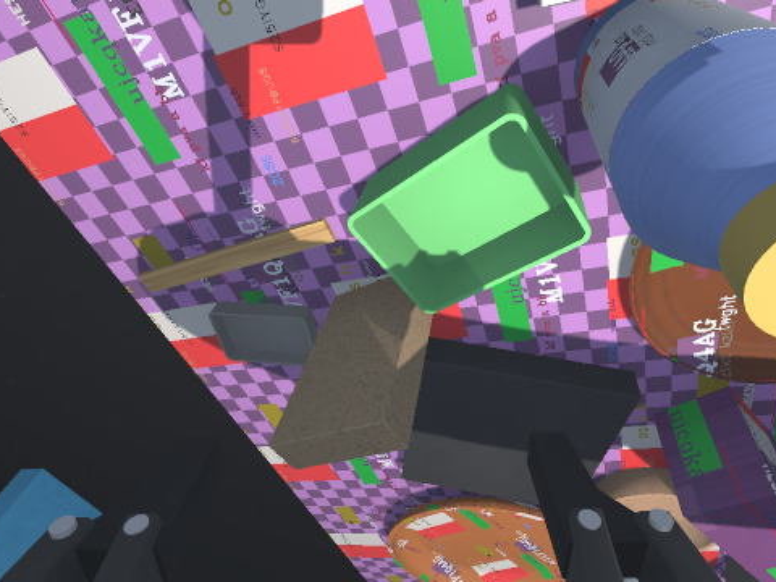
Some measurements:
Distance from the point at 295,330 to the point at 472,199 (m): 0.156
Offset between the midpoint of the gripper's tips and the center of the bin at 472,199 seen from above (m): 0.017
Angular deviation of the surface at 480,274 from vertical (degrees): 0
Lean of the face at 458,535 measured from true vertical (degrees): 90
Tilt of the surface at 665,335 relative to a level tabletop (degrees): 24
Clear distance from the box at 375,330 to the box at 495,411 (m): 0.030
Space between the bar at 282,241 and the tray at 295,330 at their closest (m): 0.022
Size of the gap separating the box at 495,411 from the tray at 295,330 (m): 0.068
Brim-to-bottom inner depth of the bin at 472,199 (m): 0.038
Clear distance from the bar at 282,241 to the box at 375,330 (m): 0.035
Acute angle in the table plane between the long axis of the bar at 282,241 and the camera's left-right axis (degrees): 24
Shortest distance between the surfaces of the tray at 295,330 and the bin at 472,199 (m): 0.089
